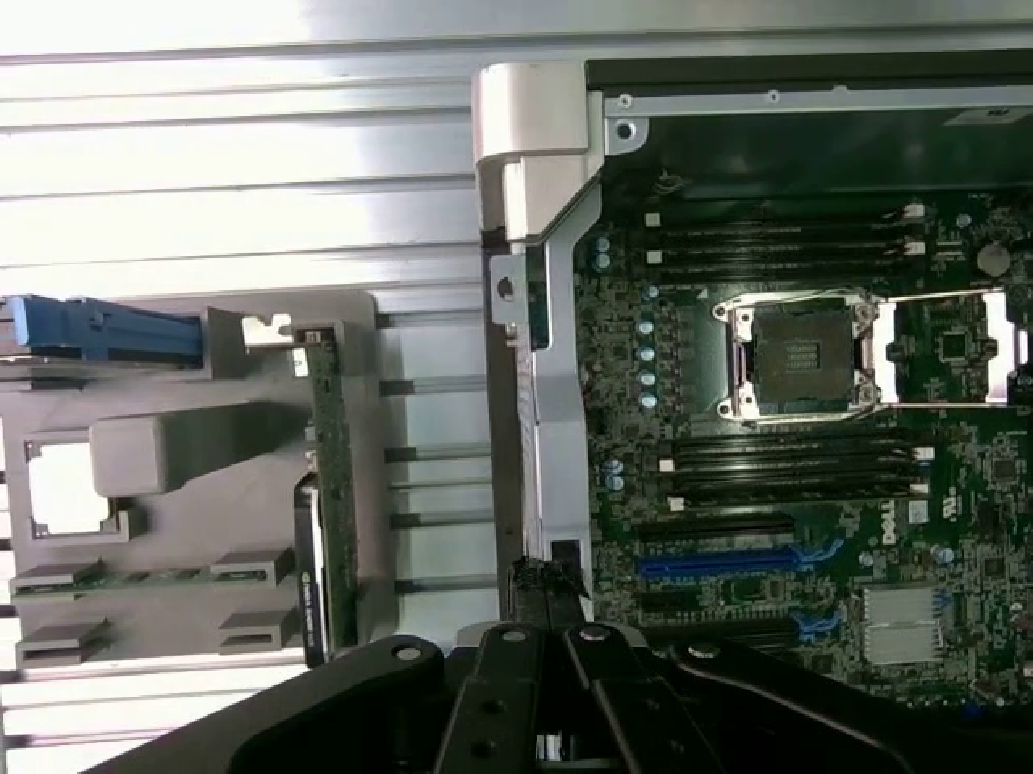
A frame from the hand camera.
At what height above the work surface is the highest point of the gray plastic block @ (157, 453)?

Measured up from the work surface, the highest point of the gray plastic block @ (157, 453) is at 146 mm.

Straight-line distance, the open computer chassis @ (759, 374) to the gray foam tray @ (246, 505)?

Measured point to point, the open computer chassis @ (759, 374) and the gray foam tray @ (246, 505) are 306 mm apart.

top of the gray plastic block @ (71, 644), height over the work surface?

The top of the gray plastic block @ (71, 644) is 33 mm above the work surface.

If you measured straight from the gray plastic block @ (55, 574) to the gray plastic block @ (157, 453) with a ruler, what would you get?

The straight-line distance between the gray plastic block @ (55, 574) and the gray plastic block @ (157, 453) is 185 mm.

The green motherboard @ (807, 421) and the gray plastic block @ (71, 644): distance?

Between the green motherboard @ (807, 421) and the gray plastic block @ (71, 644), the distance is 428 mm.

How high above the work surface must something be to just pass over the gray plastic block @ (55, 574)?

The top of the gray plastic block @ (55, 574) is 33 mm above the work surface.

